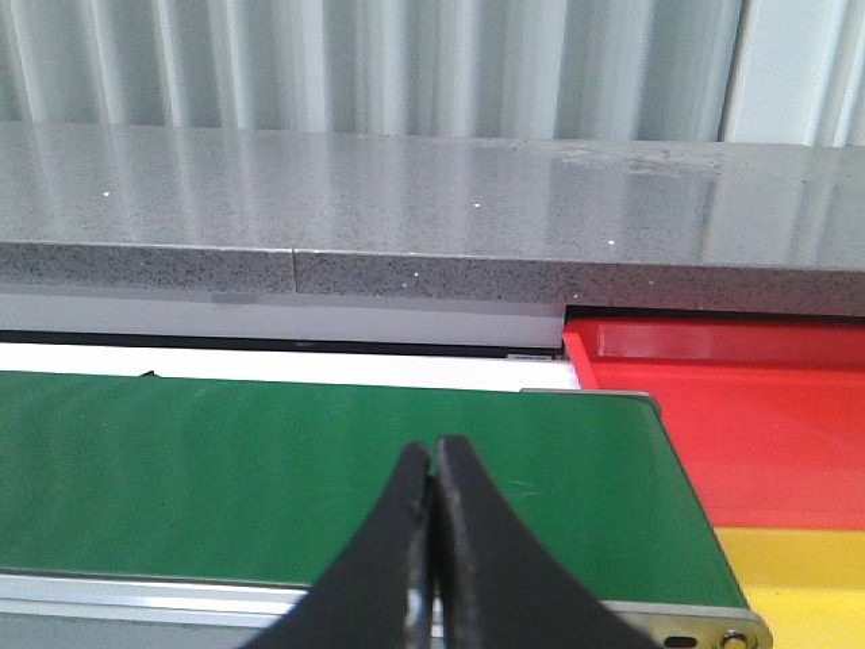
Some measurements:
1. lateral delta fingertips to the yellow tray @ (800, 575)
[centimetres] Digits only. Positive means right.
+18.3
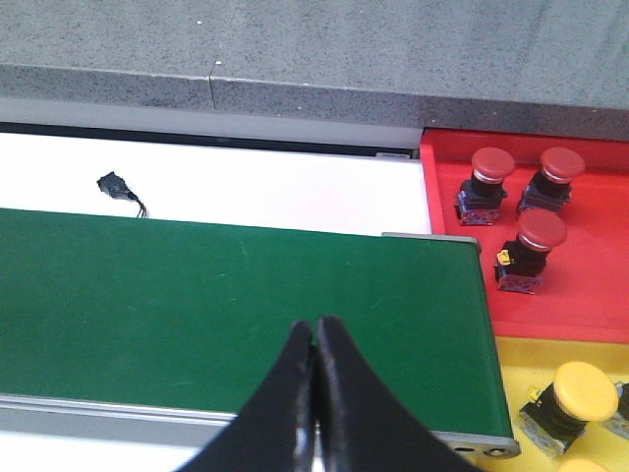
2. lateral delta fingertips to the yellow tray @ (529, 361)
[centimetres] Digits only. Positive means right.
+16.7
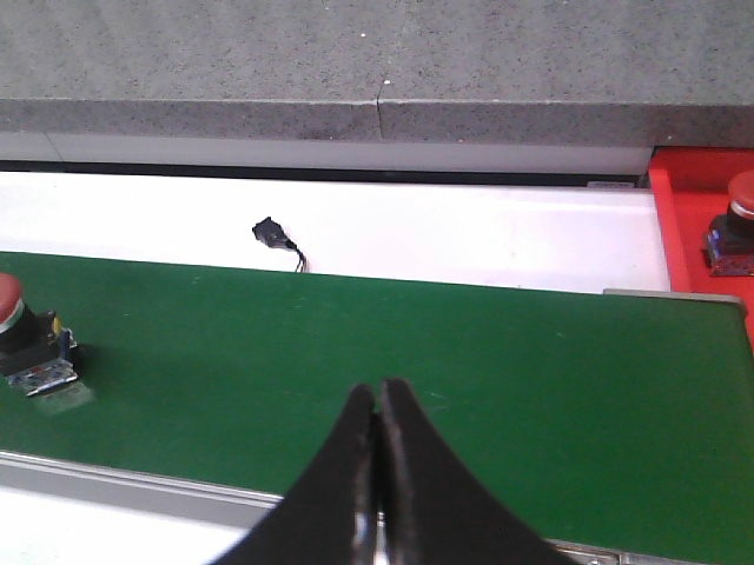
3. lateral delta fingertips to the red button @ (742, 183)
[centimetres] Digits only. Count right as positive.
+23.9
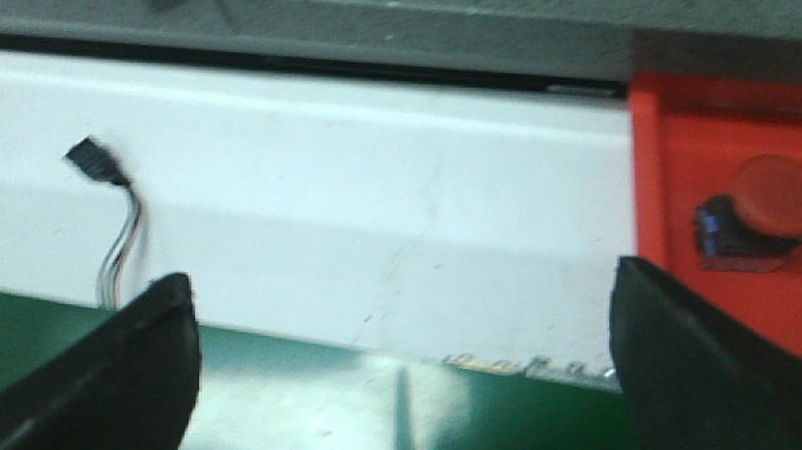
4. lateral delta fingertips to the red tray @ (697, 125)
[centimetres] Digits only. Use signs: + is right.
+16.8
